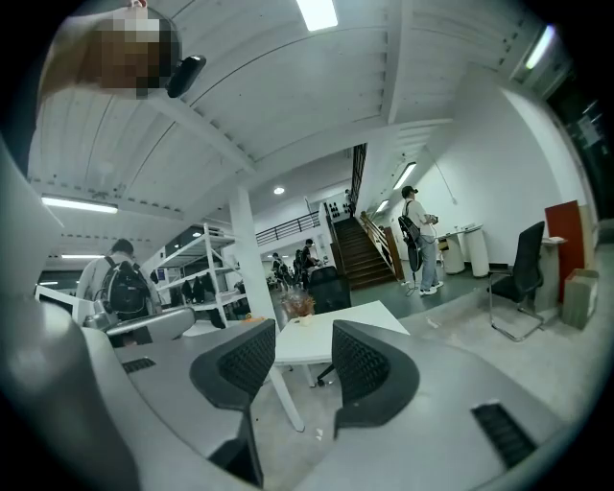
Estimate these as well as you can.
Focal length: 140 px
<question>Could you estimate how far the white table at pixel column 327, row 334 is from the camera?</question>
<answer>2.8 feet</answer>
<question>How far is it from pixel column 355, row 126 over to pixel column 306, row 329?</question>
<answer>7.8 feet</answer>
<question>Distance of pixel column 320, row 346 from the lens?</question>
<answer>2.4 feet</answer>
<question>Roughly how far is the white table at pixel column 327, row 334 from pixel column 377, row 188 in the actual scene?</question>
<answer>14.1 feet</answer>
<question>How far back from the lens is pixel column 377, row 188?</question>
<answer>12.6 feet</answer>
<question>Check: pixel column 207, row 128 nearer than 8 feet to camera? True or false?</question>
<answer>true</answer>
